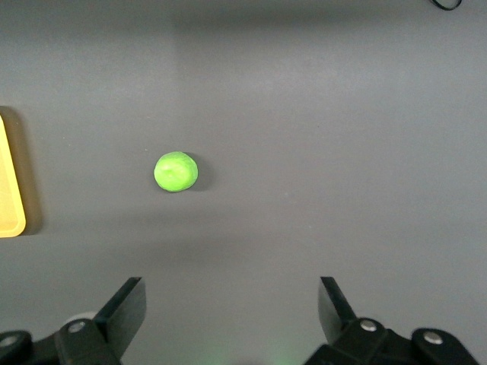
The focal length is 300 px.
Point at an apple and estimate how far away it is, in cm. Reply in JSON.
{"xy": [176, 171], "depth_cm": 52.1}
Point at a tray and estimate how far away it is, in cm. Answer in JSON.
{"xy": [9, 190], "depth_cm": 59.5}
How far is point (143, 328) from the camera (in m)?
0.660
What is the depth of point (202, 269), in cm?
62.9
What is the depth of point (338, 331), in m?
0.117
